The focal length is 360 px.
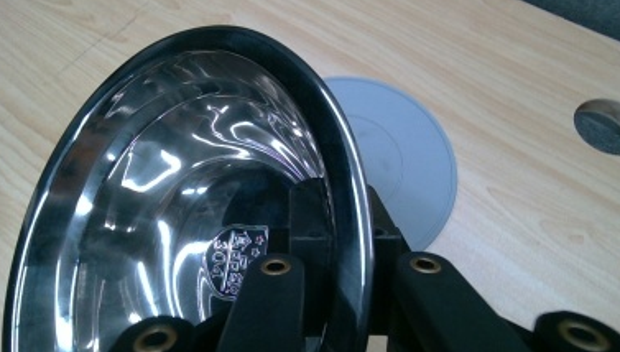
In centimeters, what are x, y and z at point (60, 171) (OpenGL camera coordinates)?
(-10.0, 0.2, -14.0)

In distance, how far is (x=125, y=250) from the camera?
0.156 metres

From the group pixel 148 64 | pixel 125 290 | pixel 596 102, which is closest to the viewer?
pixel 148 64

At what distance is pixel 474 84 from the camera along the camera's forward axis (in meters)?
0.296

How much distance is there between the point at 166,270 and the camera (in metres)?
0.156

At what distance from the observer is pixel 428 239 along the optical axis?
0.239m

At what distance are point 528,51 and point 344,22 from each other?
159 mm

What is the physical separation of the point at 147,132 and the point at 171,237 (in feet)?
0.159

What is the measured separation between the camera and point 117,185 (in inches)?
6.21

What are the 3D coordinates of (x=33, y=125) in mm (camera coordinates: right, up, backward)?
(-231, 42, -291)

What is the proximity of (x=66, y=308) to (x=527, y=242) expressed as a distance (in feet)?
0.858

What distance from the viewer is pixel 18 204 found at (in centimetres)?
26.3

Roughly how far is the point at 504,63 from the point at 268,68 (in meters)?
0.280

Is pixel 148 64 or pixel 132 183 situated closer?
pixel 148 64

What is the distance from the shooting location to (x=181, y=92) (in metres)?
0.142

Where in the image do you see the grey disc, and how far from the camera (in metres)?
[403, 168], 0.262 metres

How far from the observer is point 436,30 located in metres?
0.321

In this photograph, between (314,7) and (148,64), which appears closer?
(148,64)

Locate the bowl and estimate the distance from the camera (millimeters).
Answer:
[175, 208], 161 millimeters
